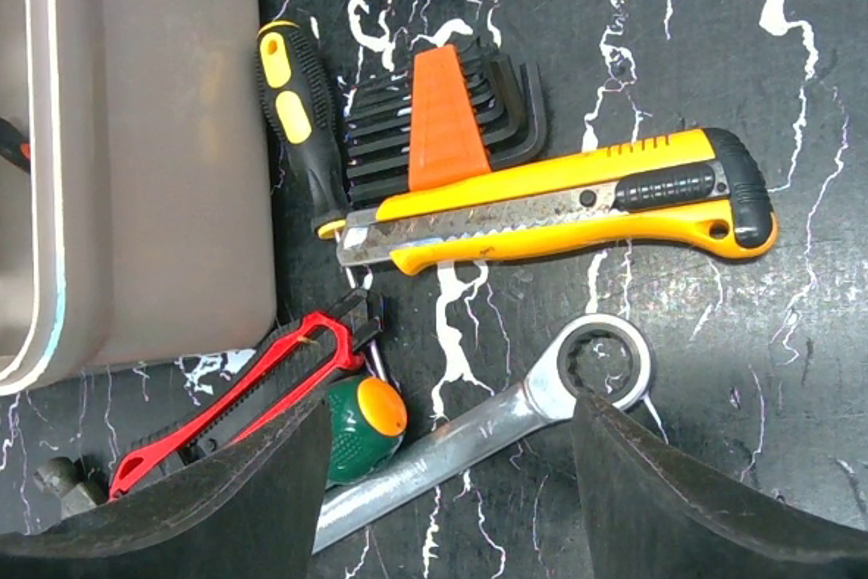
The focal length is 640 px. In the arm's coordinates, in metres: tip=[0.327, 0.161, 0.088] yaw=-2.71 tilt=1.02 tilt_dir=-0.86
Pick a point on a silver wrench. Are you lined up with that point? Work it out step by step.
Silver wrench: pixel (495, 423)
Spot straight below the gripper: (529, 401)
Error right in the picture ≈ -0.012 m
Error up in the picture ≈ -0.008 m
Picture right, in the arm's axes = (cos(yaw), sin(yaw)) = (cos(-2.71), sin(-2.71)) = (-0.908, -0.418)
Picture up, in the arm's axes = (-sin(yaw), cos(yaw)) = (0.418, -0.908)
Move = error right × picture right + error up × picture up = -0.012 × (-0.908, -0.418) + (-0.008) × (0.418, -0.908) = (0.008, 0.012) m
New position = tip + move = (0.327, 0.161) + (0.008, 0.012) = (0.335, 0.173) m
Distance to move = √(0.008² + 0.012²) = 0.014 m
Lined up (within 0.02 m)? 0.014 < 0.02, so yes
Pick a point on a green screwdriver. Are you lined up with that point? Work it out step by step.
Green screwdriver: pixel (363, 423)
Spot straight below the gripper: (529, 401)
Error right in the picture ≈ -0.049 m
Error up in the picture ≈ -0.007 m
Picture right, in the arm's axes = (cos(yaw), sin(yaw)) = (cos(-2.71), sin(-2.71)) = (-0.908, -0.418)
Picture up, in the arm's axes = (-sin(yaw), cos(yaw)) = (0.418, -0.908)
Move = error right × picture right + error up × picture up = -0.049 × (-0.908, -0.418) + (-0.007) × (0.418, -0.908) = (0.042, 0.027) m
New position = tip + move = (0.327, 0.161) + (0.042, 0.027) = (0.369, 0.188) m
Distance to move = √(0.042² + 0.027²) = 0.050 m
Lined up (within 0.02 m)? 0.050 ≥ 0.02, so no
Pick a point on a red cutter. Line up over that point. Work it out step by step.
Red cutter: pixel (246, 394)
Spot straight below the gripper: (529, 401)
Error right in the picture ≈ -0.112 m
Error up in the picture ≈ 0.002 m
Picture right, in the arm's axes = (cos(yaw), sin(yaw)) = (cos(-2.71), sin(-2.71)) = (-0.908, -0.418)
Picture up, in the arm's axes = (-sin(yaw), cos(yaw)) = (0.418, -0.908)
Move = error right × picture right + error up × picture up = -0.112 × (-0.908, -0.418) + 0.002 × (0.418, -0.908) = (0.103, 0.045) m
New position = tip + move = (0.327, 0.161) + (0.103, 0.045) = (0.430, 0.206) m
Distance to move = √(0.103² + 0.045²) = 0.112 m
Lined up to begin with (within 0.02 m)? 0.112 ≥ 0.02, so no
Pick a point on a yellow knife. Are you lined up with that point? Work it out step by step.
Yellow knife: pixel (569, 203)
Spot straight below the gripper: (529, 401)
Error right in the picture ≈ 0.016 m
Error up in the picture ≈ 0.062 m
Picture right, in the arm's axes = (cos(yaw), sin(yaw)) = (cos(-2.71), sin(-2.71)) = (-0.908, -0.418)
Picture up, in the arm's axes = (-sin(yaw), cos(yaw)) = (0.418, -0.908)
Move = error right × picture right + error up × picture up = 0.016 × (-0.908, -0.418) + 0.062 × (0.418, -0.908) = (0.011, -0.063) m
New position = tip + move = (0.327, 0.161) + (0.011, -0.063) = (0.338, 0.098) m
Distance to move = √(0.011² + (-0.063)²) = 0.064 m
Lined up (within 0.02 m)? 0.064 ≥ 0.02, so no
